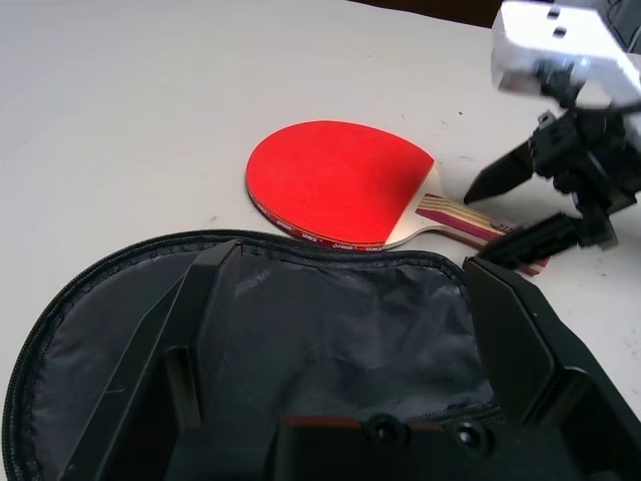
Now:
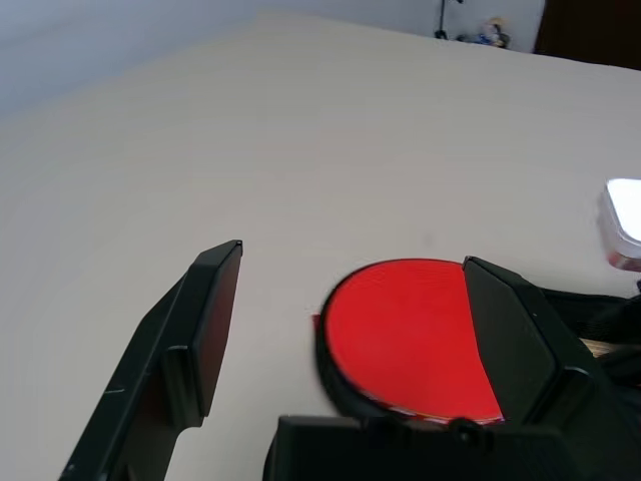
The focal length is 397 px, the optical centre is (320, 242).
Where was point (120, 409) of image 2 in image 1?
on the gripper
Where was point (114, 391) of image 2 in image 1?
on the gripper
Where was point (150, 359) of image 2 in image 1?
on the gripper
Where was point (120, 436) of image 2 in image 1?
on the gripper
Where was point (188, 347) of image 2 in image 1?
on the gripper
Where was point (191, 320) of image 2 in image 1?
on the gripper
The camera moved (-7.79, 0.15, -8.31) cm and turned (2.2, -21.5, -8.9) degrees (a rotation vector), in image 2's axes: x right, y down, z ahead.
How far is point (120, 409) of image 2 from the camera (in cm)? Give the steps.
Same point in image 1: it moves with the camera, so can't triangulate
Depth ≈ 6.5 cm
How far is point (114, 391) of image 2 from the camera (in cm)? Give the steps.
Same point in image 1: it moves with the camera, so can't triangulate
Depth ≈ 6.8 cm
